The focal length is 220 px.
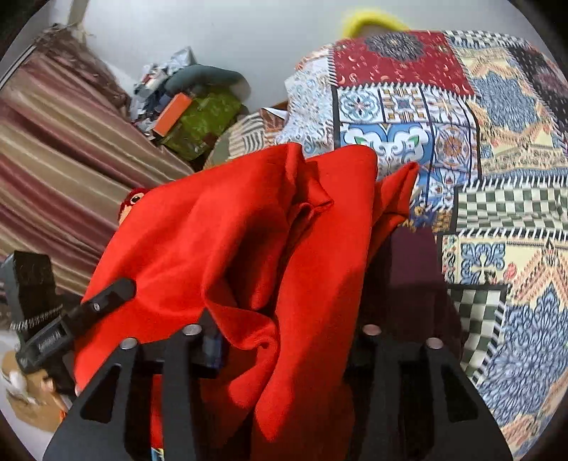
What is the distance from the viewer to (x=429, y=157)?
22.7 centimetres

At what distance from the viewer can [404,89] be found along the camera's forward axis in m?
0.225

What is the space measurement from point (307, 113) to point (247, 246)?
11.25 inches

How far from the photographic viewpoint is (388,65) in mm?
235

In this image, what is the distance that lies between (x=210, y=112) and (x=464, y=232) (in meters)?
1.408

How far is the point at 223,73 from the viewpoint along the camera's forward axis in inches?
42.00

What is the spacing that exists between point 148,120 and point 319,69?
1.544 metres

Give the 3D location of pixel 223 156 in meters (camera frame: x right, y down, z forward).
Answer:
(-0.219, -0.318, 0.845)

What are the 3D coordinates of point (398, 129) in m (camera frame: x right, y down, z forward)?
(0.161, -0.137, 0.232)

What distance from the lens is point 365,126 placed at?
0.820 ft

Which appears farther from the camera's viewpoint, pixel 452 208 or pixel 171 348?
pixel 452 208

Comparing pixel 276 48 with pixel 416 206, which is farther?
pixel 276 48

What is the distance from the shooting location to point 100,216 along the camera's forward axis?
1.155 metres

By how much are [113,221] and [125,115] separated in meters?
0.858

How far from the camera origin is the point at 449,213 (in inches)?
7.82

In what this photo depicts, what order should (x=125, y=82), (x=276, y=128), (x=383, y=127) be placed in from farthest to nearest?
(x=125, y=82), (x=276, y=128), (x=383, y=127)

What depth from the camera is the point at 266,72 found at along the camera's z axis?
1.093 metres
